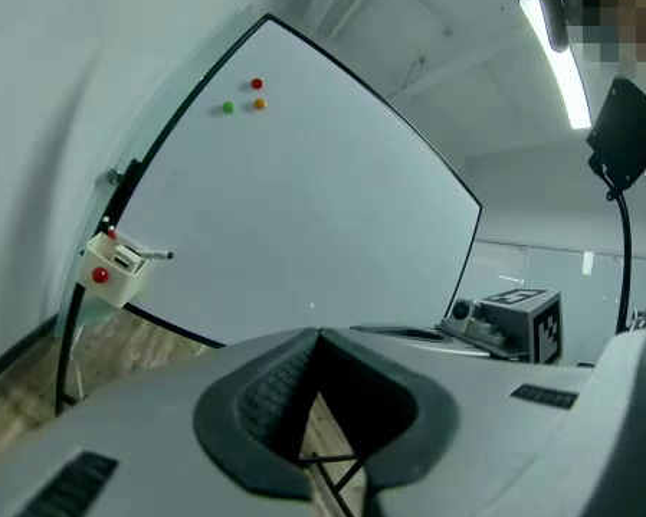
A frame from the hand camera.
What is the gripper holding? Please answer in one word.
Nothing
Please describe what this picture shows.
The picture shows a tilted, wide-angle view from a gripper in a bright room, facing a large board with a dark frame.
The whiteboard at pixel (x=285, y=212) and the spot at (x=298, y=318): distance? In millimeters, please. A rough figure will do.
293
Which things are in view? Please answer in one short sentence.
In view are a whiteboard, coloured round magnets, a small white container with a marker, a box with black-and-white square markers, and a ceiling light.
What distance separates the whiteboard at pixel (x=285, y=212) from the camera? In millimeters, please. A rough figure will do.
531
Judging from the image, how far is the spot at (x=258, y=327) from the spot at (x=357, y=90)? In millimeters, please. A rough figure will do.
754
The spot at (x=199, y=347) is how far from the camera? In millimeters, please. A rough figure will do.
1769
